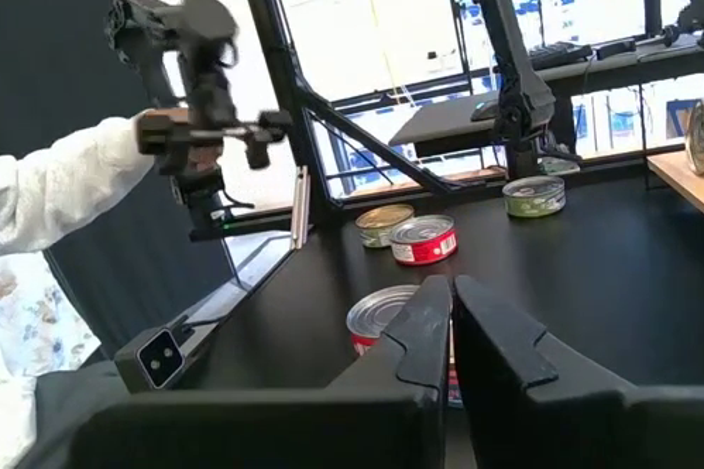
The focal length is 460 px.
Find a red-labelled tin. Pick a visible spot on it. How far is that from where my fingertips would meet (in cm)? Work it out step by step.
Where the fingertips would meet: pixel (457, 296), depth ~ 10.9 cm
Red-labelled tin: pixel (422, 238), depth ~ 55.8 cm
Ahead = object depth - fingertip depth = 55.8 - 10.9 = 44.9 cm
Right of the fingertips ~ 0.1 cm
Down from the fingertips ~ 0.6 cm
Distance = sqrt(ahead**2 + right**2 + down**2) = sqrt(44.9**2 + 0.1**2 + 0.6**2) = 44.9 cm
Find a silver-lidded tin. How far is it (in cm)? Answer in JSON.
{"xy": [384, 216], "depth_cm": 67.3}
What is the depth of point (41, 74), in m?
1.739
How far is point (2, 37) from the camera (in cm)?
163.6
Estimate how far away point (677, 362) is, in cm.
32.7
